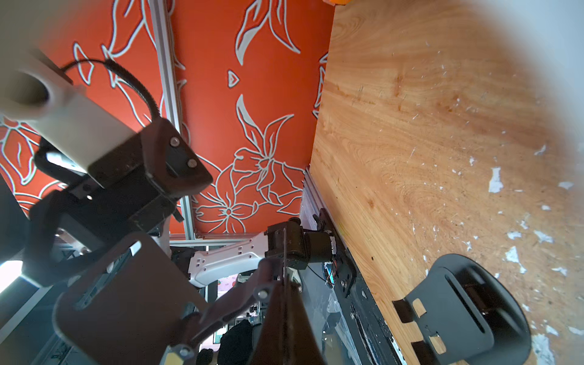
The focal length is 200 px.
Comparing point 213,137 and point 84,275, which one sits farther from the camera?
point 213,137

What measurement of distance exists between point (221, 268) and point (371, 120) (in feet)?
1.297

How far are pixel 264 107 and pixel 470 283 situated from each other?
581 mm

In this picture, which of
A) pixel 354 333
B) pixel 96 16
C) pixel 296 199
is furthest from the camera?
pixel 296 199

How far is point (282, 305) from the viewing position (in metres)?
0.078

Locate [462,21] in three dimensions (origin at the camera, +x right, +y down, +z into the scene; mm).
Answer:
(170, -140, 196)

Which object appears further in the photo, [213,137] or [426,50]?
[213,137]

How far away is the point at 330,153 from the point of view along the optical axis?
1.684 feet

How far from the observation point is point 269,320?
7.1 centimetres

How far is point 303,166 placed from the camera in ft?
2.425

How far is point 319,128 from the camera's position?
1.978 feet

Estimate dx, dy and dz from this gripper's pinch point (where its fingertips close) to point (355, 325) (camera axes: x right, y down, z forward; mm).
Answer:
(127, 203, 281)

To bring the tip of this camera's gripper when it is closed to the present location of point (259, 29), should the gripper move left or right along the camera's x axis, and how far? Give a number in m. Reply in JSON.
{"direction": "left", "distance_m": 0.071}

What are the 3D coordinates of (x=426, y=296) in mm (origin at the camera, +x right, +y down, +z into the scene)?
(143, 111, 206)

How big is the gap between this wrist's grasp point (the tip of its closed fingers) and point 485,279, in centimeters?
18.6

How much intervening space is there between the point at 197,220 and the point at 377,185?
68.0cm

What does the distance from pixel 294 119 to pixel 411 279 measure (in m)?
0.517

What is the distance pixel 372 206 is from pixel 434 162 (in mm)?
127

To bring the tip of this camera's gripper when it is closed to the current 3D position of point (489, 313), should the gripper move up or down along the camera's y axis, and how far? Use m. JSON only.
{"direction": "down", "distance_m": 0.049}

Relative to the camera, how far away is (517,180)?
0.153 meters

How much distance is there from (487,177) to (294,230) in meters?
0.328

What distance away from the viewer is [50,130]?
13.7 centimetres

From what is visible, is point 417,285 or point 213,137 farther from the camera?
point 213,137

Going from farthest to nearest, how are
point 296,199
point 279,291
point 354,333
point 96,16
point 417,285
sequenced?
point 296,199 → point 96,16 → point 354,333 → point 417,285 → point 279,291

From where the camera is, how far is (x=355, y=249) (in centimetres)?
38.2

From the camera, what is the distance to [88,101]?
156 mm

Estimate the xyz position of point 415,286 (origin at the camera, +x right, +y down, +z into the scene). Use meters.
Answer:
(0.155, 0.120, 0.243)
